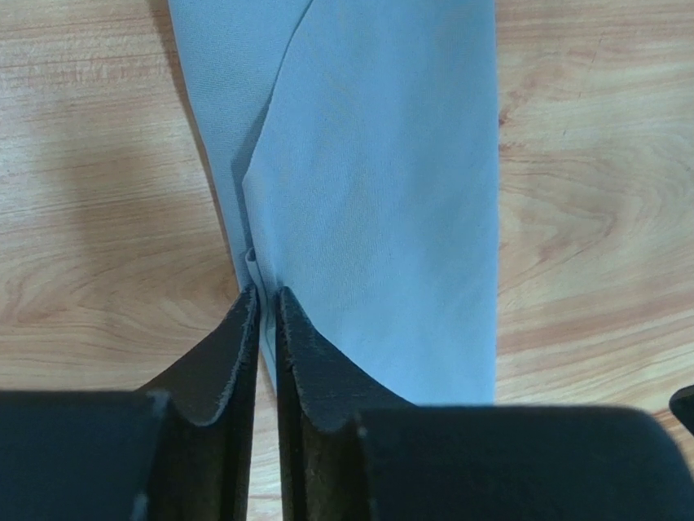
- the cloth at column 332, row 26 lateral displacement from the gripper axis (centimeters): right 1.6
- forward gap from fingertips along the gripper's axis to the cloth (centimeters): 4.7
